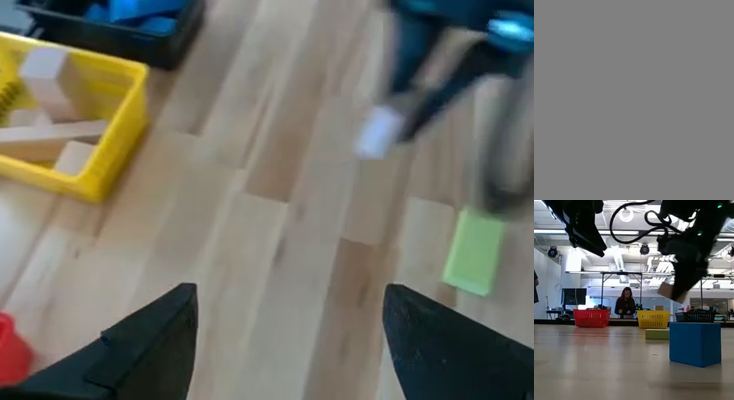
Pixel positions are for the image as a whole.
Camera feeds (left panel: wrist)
Aligning the TCP with the green block at pixel 476,249 requires a shift to the right.
The green block at pixel 476,249 lies ahead of the gripper tips, along the gripper axis, by 18 centimeters.
